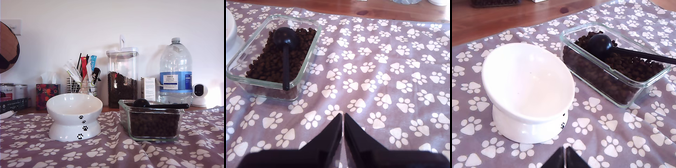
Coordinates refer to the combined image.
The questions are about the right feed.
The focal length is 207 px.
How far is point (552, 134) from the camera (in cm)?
30.6
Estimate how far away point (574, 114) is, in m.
0.34
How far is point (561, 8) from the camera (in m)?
0.61
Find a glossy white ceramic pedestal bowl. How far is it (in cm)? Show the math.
Pixel: (528, 83)
Edge pixels: (517, 43), (545, 141)
Size in the image = √((545 − 517)² + (141 − 43)²) = 102 px
Physical size ≈ 14.9 cm
Distance = focal length × physical size / size in the image = 207 × 14.9 / 102 = 30.2 cm
